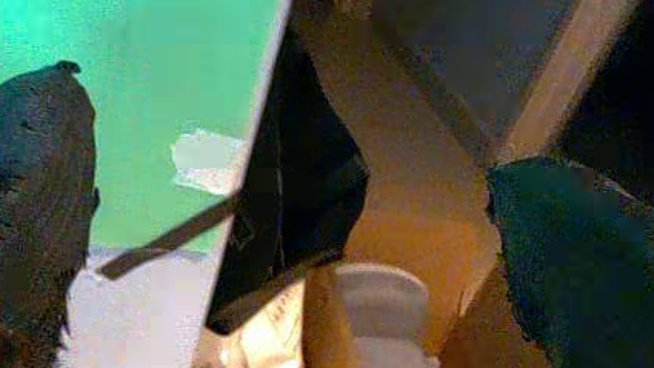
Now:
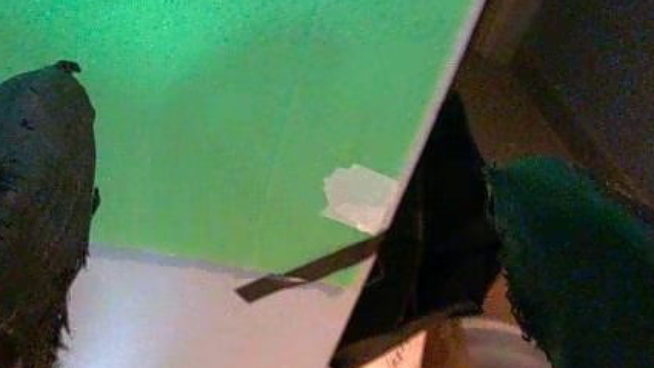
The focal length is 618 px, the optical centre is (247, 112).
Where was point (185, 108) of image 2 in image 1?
hidden
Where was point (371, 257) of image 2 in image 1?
[228, 219]
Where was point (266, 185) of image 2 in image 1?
[112, 160]
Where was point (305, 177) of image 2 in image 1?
[150, 148]
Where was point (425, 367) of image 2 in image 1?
[307, 315]
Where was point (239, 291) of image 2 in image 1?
[101, 271]
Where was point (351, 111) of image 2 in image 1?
[187, 77]
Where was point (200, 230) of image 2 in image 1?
hidden
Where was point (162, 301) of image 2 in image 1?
hidden
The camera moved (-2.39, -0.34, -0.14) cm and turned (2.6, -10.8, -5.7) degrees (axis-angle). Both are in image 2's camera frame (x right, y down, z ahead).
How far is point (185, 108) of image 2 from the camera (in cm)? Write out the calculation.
Same point in image 1: hidden, so can't triangulate
Depth ≈ 33.1 cm
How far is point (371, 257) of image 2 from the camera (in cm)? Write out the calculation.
Same point in image 1: (228, 219)
Lens distortion: small
Without the rotation = (228, 219) rotated by (-2.6, 10.8, 5.7) degrees = (333, 253)
Parallax in x = 333 - 371 = -38 px
Pixels from centre = 333 - 247 = 86 px
Depth = (focal length × move right - pixels from centre × move ahead) / parallax = (618 × (-2.39) - 86 × (-0.14)) / (-38) = (-1477.02 - (-12.04)) / (-38) = -1464.98 / (-38) = 38.6 cm
